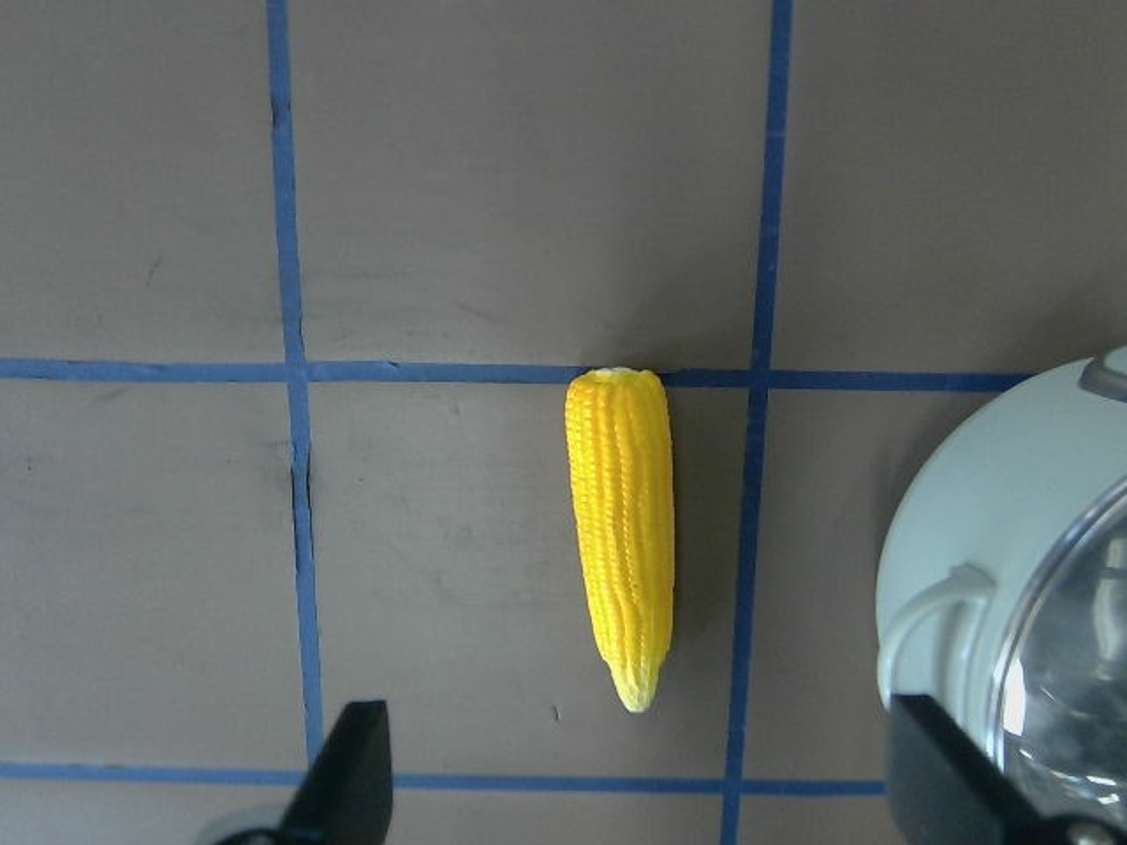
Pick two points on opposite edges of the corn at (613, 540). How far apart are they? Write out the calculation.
True size ≈ 4.6 cm
Opposite edges: (578, 544), (671, 536)
Size in pixels = √((671 - 578)² + (544 - 536)²) = 93 px
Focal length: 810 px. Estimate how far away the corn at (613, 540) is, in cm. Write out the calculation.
Depth = focal length · true size / size in pixels = 810 · 4.6 / 93 = 40.1 cm
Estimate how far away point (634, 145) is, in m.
0.399
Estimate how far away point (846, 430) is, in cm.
42.8
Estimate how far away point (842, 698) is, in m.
0.460
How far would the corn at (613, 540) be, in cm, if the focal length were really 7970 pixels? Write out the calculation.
Depth = focal length · true size / size in pixels = 7970 · 4.6 / 93 = 394.2 cm
